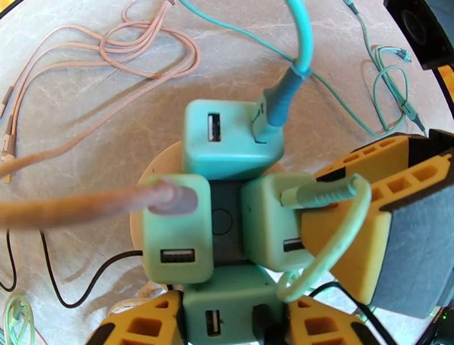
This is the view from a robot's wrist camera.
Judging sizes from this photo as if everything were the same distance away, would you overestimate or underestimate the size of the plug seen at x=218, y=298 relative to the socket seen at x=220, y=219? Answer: overestimate
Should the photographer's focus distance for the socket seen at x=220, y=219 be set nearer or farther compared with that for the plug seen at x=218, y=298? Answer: farther
